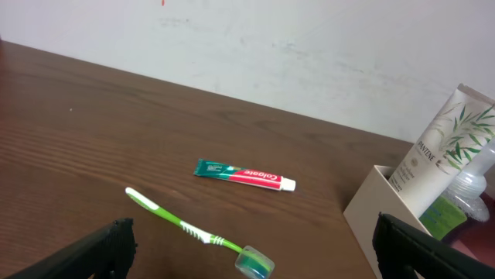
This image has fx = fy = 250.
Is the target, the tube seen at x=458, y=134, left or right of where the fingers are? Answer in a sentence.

With the gripper as reference, the tube seen at x=458, y=134 sits to the right.

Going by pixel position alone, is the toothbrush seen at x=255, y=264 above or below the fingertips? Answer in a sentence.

In the picture, the toothbrush seen at x=255, y=264 is below the fingertips.

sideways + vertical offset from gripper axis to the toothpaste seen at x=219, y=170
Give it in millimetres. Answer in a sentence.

The alignment correction needed for the toothpaste seen at x=219, y=170 in the gripper frame is 43 millimetres left and 127 millimetres down.

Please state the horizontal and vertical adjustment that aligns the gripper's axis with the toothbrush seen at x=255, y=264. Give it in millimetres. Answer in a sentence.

In gripper coordinates, pointing the fingers straight at the toothbrush seen at x=255, y=264 calls for a shift of 7 millimetres right and 151 millimetres down.

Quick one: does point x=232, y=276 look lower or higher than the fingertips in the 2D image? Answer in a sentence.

In the 2D image, point x=232, y=276 appears lower than the fingertips.

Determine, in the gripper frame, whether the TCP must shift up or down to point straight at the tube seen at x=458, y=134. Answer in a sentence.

In the end effector's frame, pointing straight at the tube seen at x=458, y=134 requires the gripper to move down.

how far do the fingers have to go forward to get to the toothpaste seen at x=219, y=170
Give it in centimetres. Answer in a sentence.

The remaining forward travel before the fingers are even with the toothpaste seen at x=219, y=170 is 23.5 centimetres.

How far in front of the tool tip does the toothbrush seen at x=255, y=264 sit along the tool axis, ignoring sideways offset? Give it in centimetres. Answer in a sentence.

Measured along the approach axis, the fingertips are short of the toothbrush seen at x=255, y=264 by 10.0 centimetres.

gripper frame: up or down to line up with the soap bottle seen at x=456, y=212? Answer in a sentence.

To aim directly at the soap bottle seen at x=456, y=212, the end effector must shift, in its own frame, down.

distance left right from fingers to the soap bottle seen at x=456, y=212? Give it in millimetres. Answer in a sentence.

Measured sideways from the fingers, the position of the soap bottle seen at x=456, y=212 is 216 millimetres right.

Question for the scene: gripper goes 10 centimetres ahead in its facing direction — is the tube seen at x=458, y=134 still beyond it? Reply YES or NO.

YES

